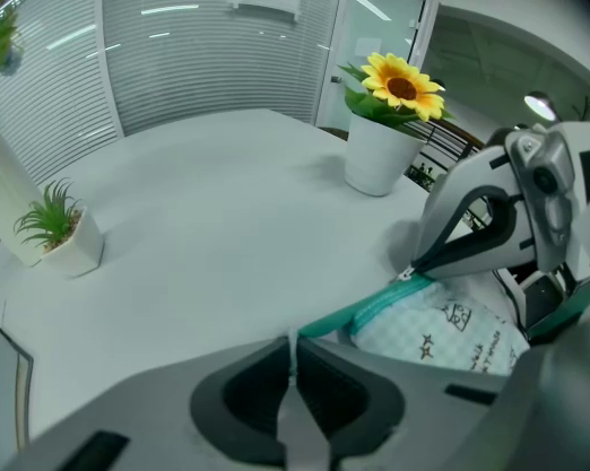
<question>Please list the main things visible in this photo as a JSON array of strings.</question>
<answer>["artificial sunflower in a white pot", "small green succulent-like plant in a white pot", "white tabletop", "light-coloured pouch with teal trim and dark markings", "robotic grippers", "glass partition with horizontal blinds or stripes"]</answer>
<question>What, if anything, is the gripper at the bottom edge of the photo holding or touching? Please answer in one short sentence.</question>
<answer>The gripper appears to be holding the end of the teal trim of a light-coloured pouch.</answer>
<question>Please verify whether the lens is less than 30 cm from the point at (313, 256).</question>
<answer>yes</answer>
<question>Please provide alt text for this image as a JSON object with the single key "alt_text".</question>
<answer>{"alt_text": "Wide-angle view from a robot's wrist of a white table with two potted plants, as grippers handle a pale pouch with teal trim."}</answer>
